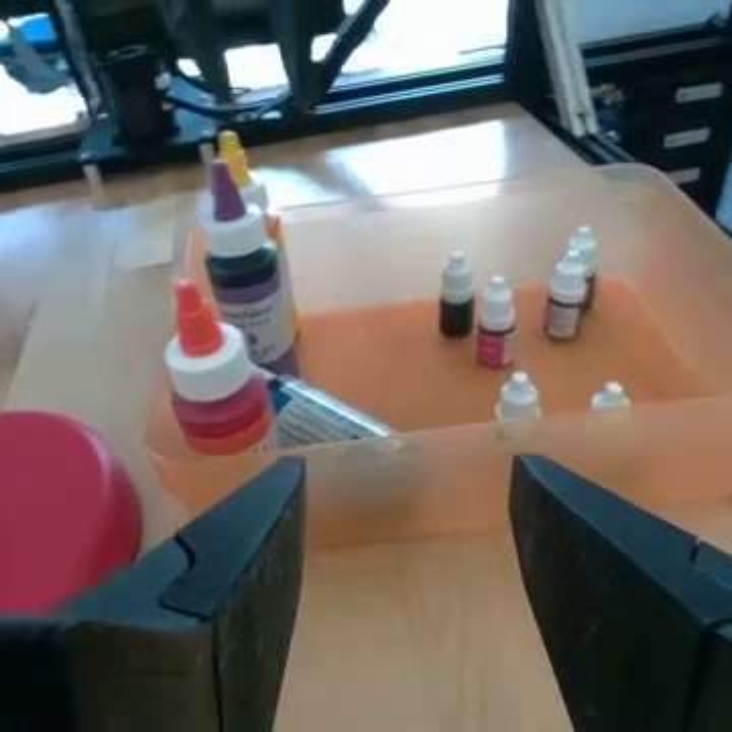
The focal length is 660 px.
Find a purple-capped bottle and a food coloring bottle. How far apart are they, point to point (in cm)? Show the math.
Purple-capped bottle: pixel (240, 263), depth ≈ 29.9 cm
Food coloring bottle: pixel (218, 385), depth ≈ 22.2 cm
Difference in the image plane ≈ 5.4 cm
Depth difference = 29.9 − 22.2 = 7.7 cm
Total distance = √(difference in the image plane² + depth difference²) = √(5.4² + 7.7²) = 9.4 cm
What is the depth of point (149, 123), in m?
0.599
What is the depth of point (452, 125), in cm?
62.2
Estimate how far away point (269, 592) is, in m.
0.077
